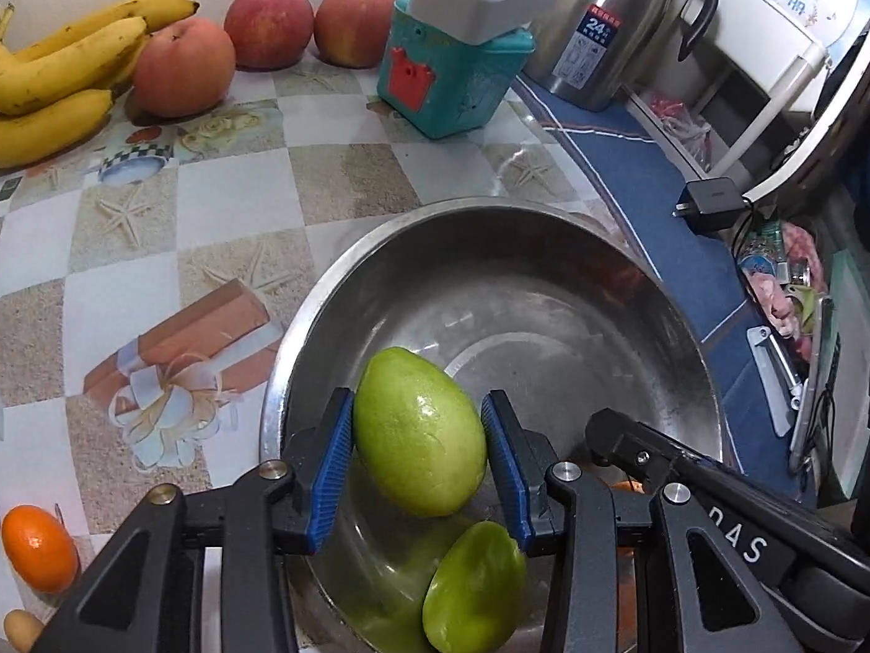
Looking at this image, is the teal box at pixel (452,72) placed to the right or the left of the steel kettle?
left

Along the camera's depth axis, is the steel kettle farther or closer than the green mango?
farther

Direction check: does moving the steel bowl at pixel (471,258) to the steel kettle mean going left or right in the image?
right

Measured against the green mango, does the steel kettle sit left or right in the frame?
right

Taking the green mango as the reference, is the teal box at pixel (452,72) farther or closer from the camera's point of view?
farther

